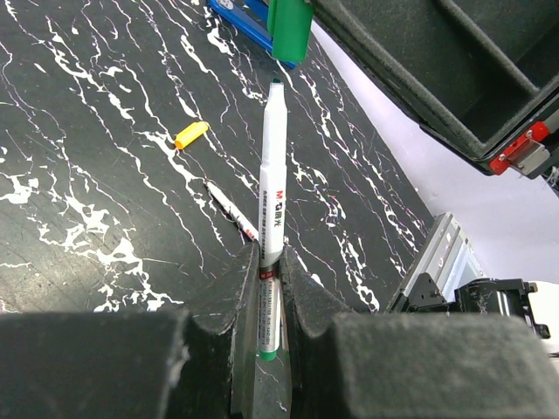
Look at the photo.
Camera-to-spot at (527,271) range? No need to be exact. ~0.63 m.
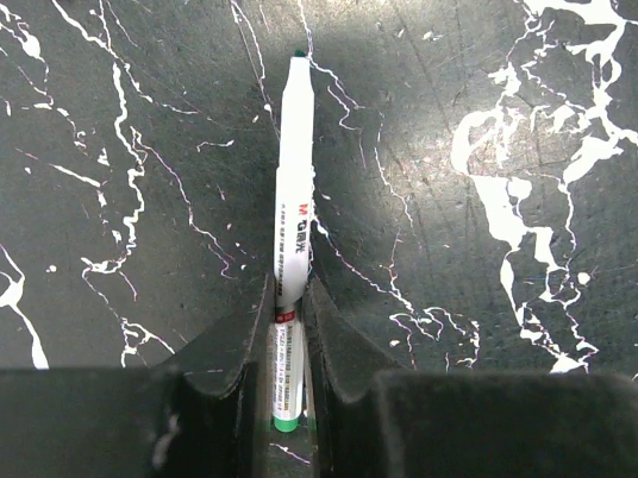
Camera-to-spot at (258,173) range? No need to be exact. ~0.16 m.
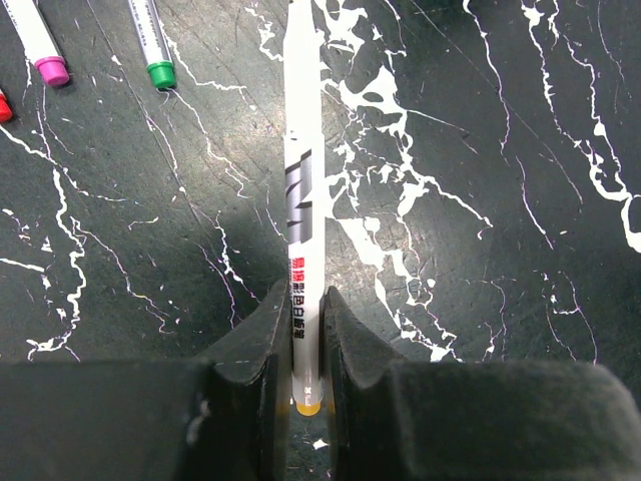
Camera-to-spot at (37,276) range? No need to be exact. ~0.17 m.
